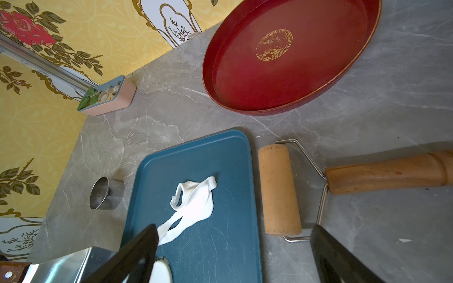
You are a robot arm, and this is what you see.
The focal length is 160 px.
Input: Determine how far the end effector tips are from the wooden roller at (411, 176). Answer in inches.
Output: Estimated at 6.6 in.
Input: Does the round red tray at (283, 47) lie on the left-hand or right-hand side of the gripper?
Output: Hmm, right.
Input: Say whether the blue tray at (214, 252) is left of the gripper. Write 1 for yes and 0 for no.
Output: 1
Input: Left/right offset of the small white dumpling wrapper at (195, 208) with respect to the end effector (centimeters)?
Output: Maybe 5.7 cm to the left.
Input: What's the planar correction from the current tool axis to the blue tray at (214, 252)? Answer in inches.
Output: To center the blue tray at (214, 252) on the tool axis, the gripper moves 0.9 in to the left and 5.5 in down.
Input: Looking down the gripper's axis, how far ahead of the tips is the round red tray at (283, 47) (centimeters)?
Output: About 27.3 cm along the axis.
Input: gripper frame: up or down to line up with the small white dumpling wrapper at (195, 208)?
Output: It's down in the gripper's frame.
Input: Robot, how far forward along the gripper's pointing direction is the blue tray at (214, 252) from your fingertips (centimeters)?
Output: 7.1 cm ahead.
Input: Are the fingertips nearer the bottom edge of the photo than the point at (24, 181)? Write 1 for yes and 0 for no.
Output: 1.
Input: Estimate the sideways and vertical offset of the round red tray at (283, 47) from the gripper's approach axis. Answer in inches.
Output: You'd move 3.7 in to the right and 4.0 in up.
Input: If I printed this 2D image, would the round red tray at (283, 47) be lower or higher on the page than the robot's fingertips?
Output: The round red tray at (283, 47) is higher in the 2D image.
